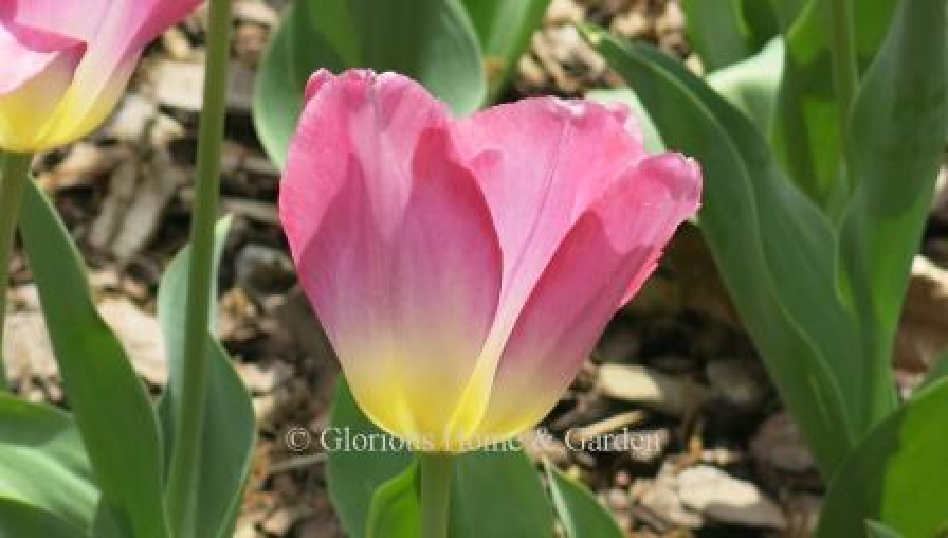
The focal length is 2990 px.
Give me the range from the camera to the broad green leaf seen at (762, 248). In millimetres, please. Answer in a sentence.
Relative to the camera, the broad green leaf seen at (762, 248) sits at a depth of 763 mm.
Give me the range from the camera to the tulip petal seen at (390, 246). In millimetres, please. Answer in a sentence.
Relative to the camera, the tulip petal seen at (390, 246) sits at a depth of 510 mm.
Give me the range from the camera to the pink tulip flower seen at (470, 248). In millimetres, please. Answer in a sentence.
Relative to the camera, the pink tulip flower seen at (470, 248) sits at a depth of 507 mm.
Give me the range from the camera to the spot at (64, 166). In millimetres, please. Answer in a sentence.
Relative to the camera, the spot at (64, 166) sits at a depth of 1002 mm.
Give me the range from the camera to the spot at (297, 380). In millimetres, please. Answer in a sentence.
Relative to the camera, the spot at (297, 380) sits at a depth of 908 mm.
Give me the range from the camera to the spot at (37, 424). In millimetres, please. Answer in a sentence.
Relative to the camera, the spot at (37, 424) sits at a depth of 707 mm.
